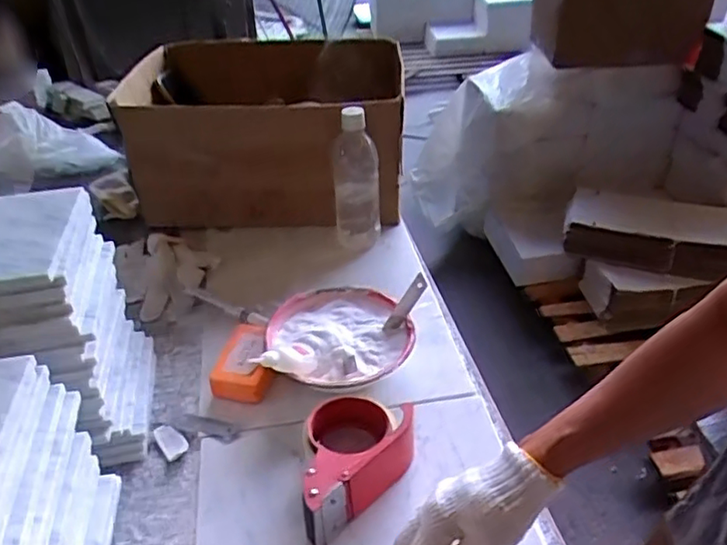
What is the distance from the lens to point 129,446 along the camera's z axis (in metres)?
0.642

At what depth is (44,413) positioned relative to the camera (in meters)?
0.492

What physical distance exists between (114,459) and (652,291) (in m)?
1.542

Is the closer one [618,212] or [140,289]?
[140,289]

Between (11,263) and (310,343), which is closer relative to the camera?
(11,263)

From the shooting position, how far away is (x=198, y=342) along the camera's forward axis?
0.784 m

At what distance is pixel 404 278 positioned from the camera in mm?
925

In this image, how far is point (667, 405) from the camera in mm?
449

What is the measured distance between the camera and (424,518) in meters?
0.487

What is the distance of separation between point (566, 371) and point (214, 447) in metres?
1.368

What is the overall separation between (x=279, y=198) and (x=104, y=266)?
14.41 inches

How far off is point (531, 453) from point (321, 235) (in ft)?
1.800

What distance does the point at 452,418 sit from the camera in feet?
2.196

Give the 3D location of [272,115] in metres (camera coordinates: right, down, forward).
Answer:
(-0.131, -0.226, 0.882)

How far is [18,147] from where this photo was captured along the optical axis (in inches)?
48.15

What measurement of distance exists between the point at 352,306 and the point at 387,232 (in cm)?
20.9

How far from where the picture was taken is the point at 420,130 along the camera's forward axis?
2.359 meters

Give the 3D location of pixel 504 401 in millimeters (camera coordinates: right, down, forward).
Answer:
(392, 360, 1707)

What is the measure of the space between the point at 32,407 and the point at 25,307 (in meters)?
0.100

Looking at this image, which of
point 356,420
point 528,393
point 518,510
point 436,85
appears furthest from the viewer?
point 436,85

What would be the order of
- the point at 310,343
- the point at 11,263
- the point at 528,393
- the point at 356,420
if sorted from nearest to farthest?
the point at 11,263 → the point at 356,420 → the point at 310,343 → the point at 528,393

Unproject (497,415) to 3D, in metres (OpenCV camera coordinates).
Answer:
(0.149, 0.160, 0.685)

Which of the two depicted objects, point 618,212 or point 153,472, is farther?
point 618,212
